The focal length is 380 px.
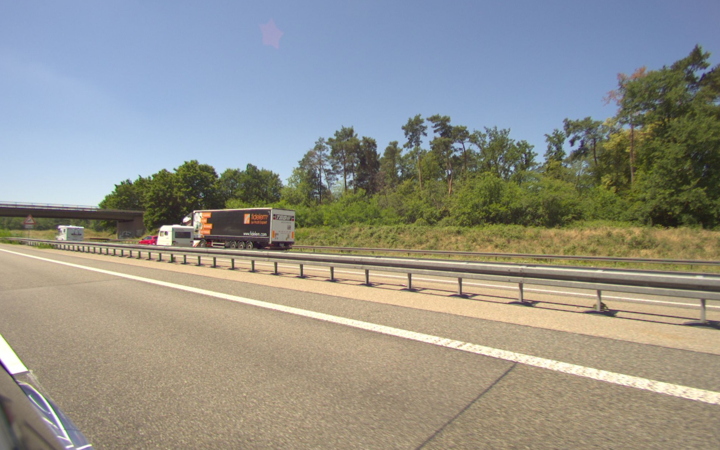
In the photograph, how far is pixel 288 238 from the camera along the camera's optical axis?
30.5m

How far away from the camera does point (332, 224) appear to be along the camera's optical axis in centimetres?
5042

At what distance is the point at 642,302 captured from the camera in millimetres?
7909

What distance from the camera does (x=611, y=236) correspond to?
31.6 m

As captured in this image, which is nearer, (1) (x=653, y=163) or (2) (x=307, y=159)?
(1) (x=653, y=163)

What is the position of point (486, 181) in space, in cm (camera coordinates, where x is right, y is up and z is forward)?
(1633, 543, 4924)

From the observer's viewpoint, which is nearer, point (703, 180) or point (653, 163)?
point (703, 180)

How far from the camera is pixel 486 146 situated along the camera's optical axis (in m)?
70.3

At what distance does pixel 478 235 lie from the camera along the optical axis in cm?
3769

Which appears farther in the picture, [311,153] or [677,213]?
[311,153]

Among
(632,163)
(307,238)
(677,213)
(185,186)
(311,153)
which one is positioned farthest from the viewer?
(185,186)

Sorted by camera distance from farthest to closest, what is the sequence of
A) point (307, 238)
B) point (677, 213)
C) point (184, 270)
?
1. point (677, 213)
2. point (307, 238)
3. point (184, 270)

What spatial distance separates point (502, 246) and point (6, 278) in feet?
109

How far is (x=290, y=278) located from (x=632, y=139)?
170ft

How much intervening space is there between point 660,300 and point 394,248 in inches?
1237

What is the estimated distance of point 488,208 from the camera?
48412 millimetres

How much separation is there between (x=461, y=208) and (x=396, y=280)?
39788mm

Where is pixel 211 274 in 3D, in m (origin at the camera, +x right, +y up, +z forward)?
(-4.93, -1.59, 12.53)

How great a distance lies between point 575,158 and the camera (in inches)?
2280

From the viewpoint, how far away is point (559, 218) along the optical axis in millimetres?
46784

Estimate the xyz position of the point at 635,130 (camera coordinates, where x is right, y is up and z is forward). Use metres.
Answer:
(34.28, 11.46, 47.79)

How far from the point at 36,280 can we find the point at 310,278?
8369 mm

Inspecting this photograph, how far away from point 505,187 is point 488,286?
47.4 m
